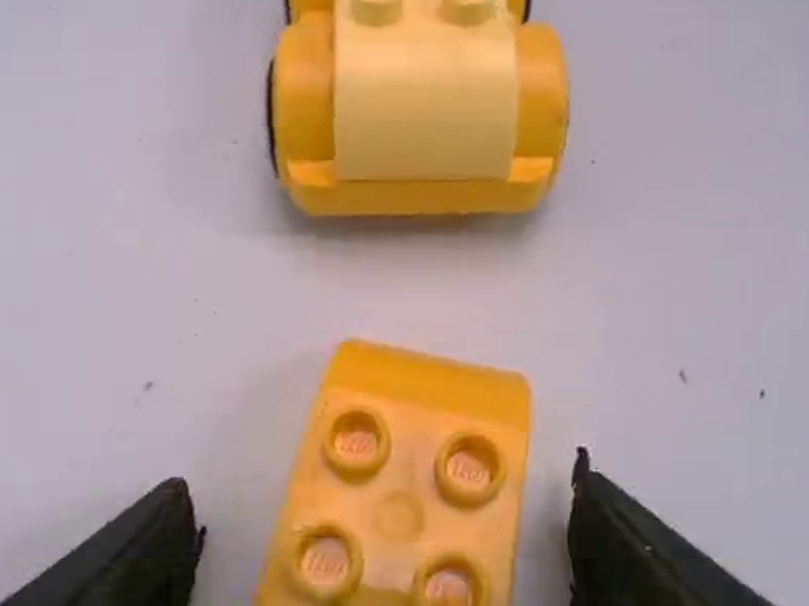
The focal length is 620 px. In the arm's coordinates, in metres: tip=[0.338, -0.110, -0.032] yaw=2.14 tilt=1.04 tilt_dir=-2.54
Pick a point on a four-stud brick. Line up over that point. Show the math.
Four-stud brick: pixel (398, 514)
Where the gripper would land: (383, 510)
Gap right in the image ≈ 0.004 m
Gap up in the image ≈ -0.004 m
Image right, in the arm's axes = (cos(yaw), sin(yaw)) = (cos(2.14), sin(2.14)) = (-0.539, 0.842)
Image up, in the arm's axes = (-sin(yaw), cos(yaw)) = (-0.842, -0.539)
Move = gap right * image right + gap up * image up = 0.004 * (-0.539, 0.842) + (-0.004) * (-0.842, -0.539) = (0.001, 0.006) m
New position = tip + move = (0.338, -0.110) + (0.001, 0.006) = (0.339, -0.104) m
Distance to move = sqrt(0.001^2 + 0.006^2) = 0.006 m
Lined up already (within 0.02 m)? 0.006 < 0.02, so yes
